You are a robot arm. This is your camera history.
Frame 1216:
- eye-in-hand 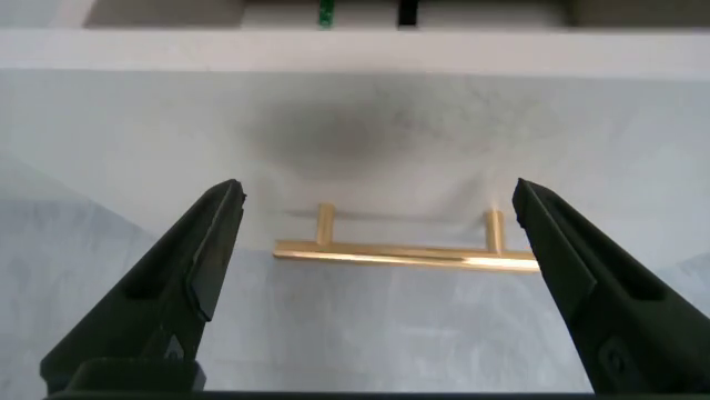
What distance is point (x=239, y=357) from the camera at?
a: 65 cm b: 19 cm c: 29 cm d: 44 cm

d

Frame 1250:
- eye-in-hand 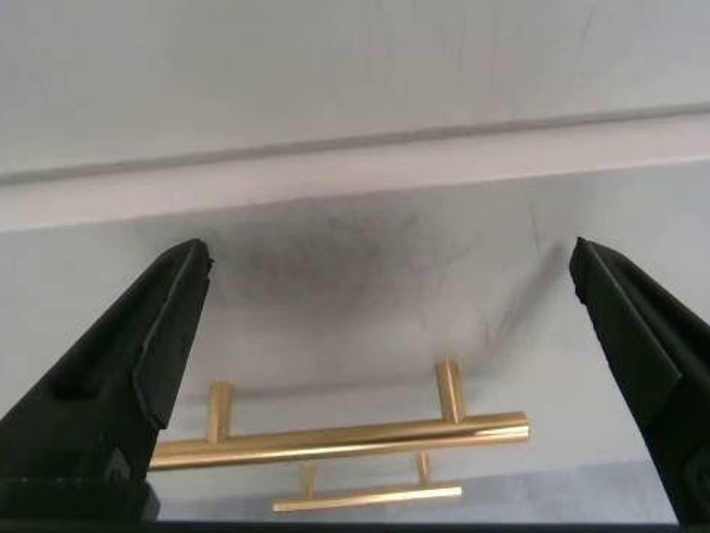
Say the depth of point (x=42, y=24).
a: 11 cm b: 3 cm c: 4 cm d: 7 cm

a

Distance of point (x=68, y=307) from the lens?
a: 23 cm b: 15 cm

b

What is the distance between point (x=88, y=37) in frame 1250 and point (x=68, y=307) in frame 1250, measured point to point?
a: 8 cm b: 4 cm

a

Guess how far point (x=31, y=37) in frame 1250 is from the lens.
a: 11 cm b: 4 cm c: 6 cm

a

